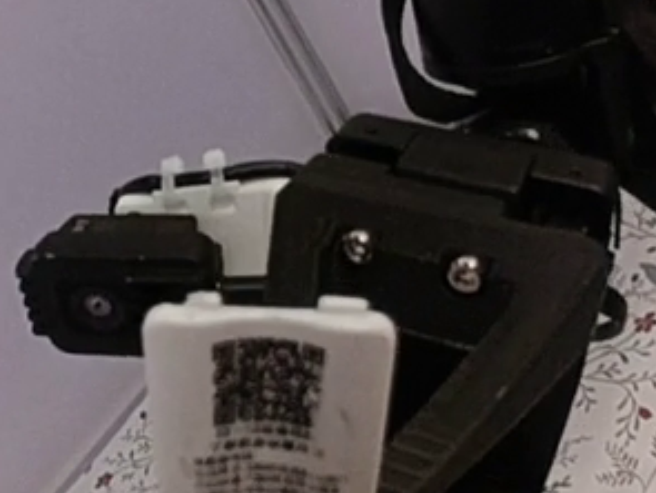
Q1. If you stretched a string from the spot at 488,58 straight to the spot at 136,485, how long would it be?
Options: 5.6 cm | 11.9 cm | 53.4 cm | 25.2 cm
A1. 53.4 cm

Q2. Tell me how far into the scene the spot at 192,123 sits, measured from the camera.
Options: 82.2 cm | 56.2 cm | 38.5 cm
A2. 82.2 cm

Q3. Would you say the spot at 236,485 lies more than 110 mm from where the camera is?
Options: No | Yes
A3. No

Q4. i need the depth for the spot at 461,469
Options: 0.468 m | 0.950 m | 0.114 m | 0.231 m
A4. 0.114 m

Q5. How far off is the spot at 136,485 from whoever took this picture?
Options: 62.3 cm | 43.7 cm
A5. 62.3 cm

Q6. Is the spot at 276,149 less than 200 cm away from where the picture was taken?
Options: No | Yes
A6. Yes

